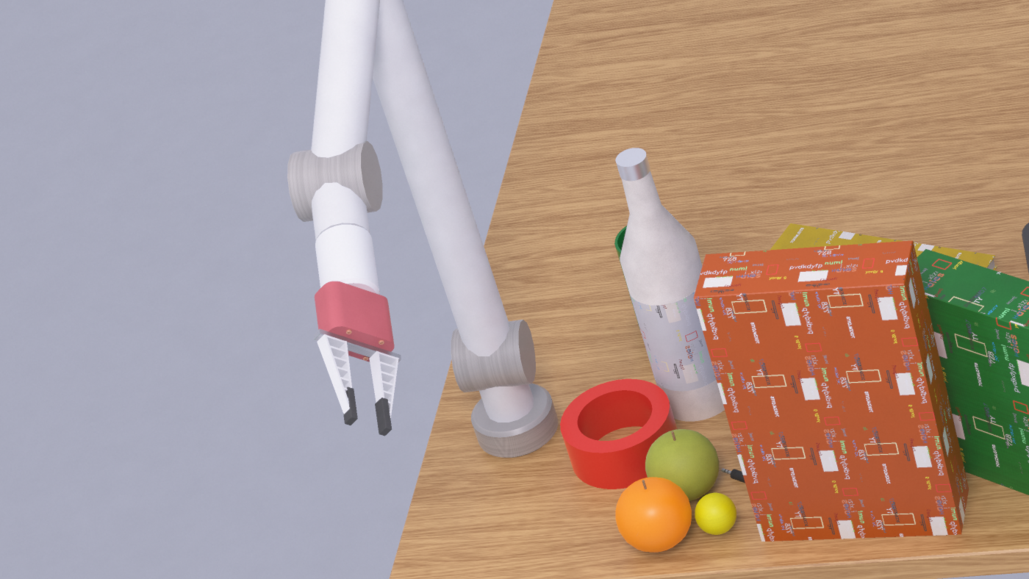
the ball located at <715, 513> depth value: 2.95 metres.
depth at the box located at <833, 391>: 2.81 metres.
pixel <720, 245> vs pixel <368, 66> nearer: Pixel <368, 66>.
